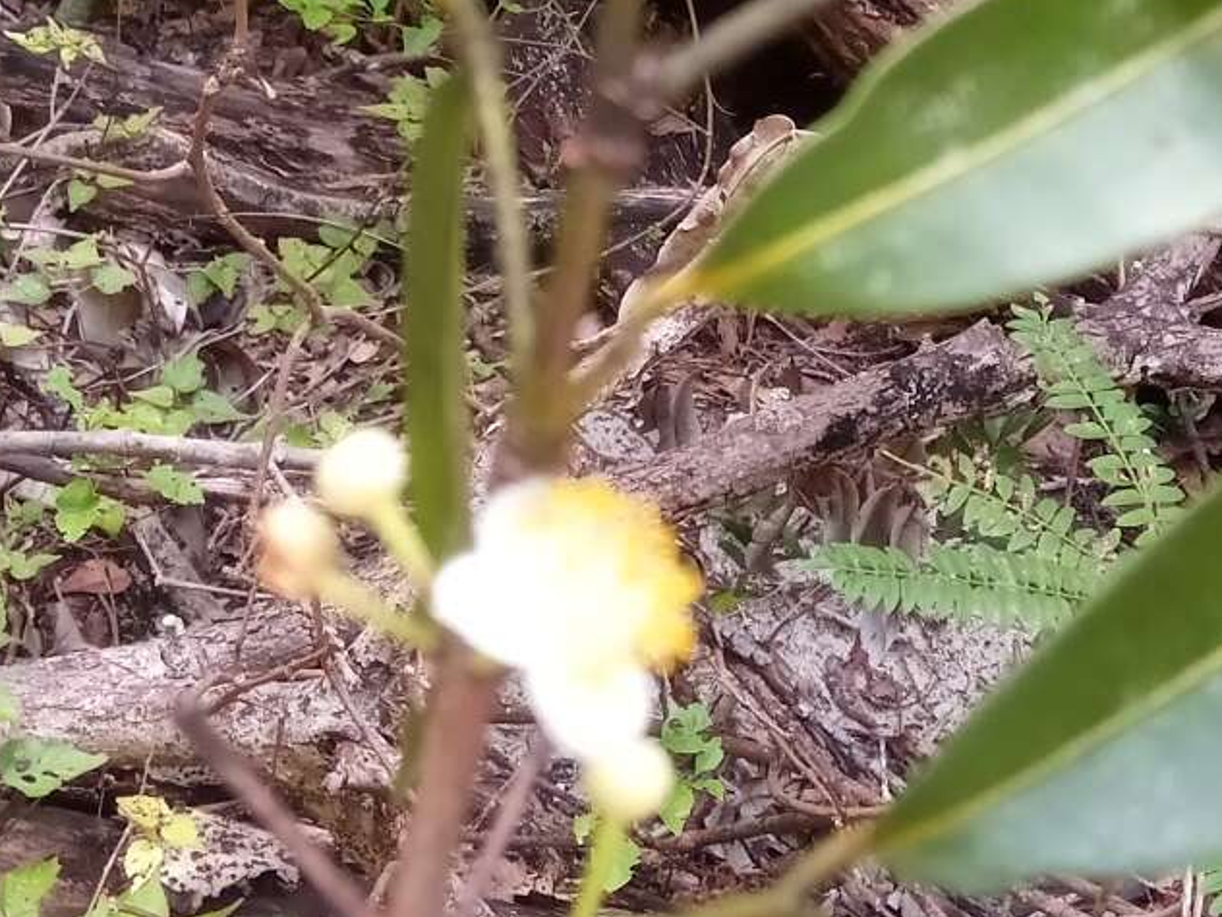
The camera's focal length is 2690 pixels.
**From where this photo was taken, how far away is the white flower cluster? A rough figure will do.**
23 cm.

